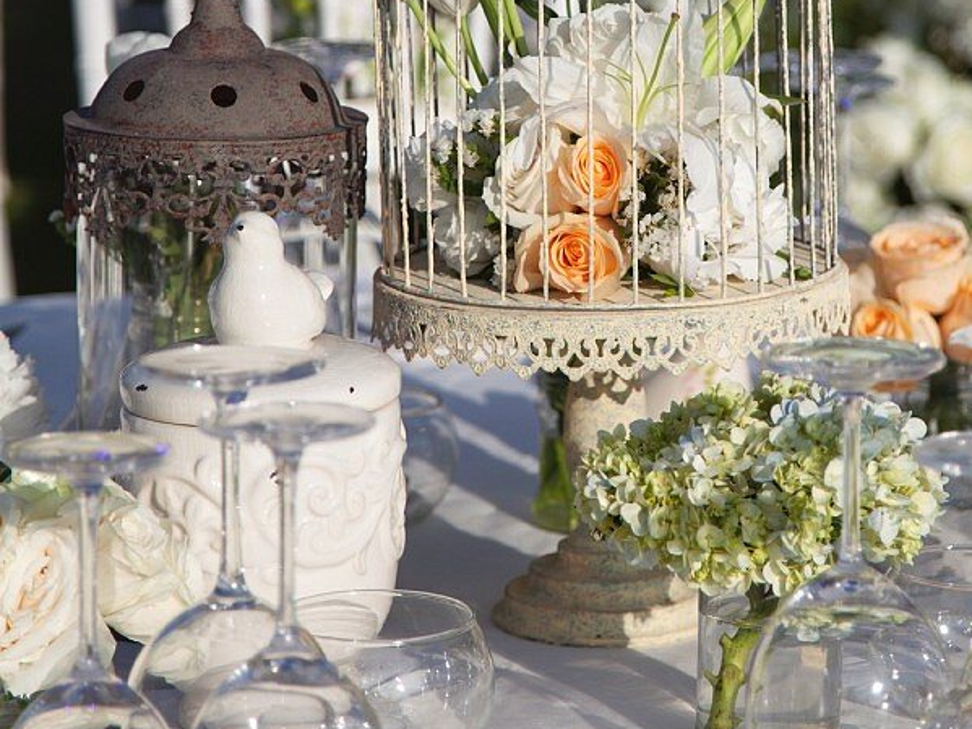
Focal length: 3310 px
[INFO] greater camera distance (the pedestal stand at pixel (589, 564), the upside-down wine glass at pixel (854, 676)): the pedestal stand
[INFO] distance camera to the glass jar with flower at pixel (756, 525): 4 feet
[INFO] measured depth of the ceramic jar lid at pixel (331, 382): 4 feet
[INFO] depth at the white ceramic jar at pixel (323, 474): 4 feet
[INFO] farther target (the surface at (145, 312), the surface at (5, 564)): the surface at (145, 312)
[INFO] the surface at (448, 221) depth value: 5 feet
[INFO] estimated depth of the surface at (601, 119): 4 feet
